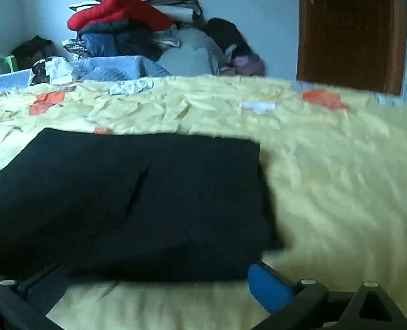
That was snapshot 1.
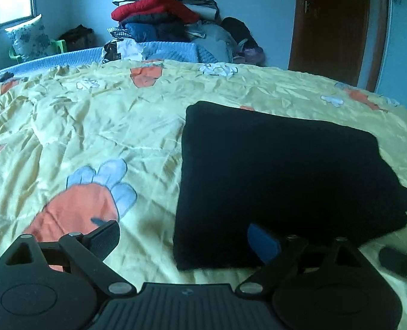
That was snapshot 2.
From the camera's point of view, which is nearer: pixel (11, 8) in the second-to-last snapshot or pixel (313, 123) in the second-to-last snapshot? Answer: pixel (313, 123) in the second-to-last snapshot
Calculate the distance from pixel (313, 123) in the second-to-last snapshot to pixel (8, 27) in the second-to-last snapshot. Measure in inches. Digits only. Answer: 118.1
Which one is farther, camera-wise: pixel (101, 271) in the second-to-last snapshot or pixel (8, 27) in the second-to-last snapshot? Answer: pixel (8, 27) in the second-to-last snapshot
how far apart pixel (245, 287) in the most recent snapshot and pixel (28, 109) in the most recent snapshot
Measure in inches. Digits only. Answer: 20.7
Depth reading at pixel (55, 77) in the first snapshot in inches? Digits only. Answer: 33.5
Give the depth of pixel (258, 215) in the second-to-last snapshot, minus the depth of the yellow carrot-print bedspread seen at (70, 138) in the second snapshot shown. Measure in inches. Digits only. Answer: -3.1
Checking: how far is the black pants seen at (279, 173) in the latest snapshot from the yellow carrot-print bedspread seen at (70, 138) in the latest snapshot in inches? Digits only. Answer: 10.9
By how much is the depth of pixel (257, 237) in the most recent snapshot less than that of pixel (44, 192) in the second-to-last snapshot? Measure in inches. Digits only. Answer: 4.0
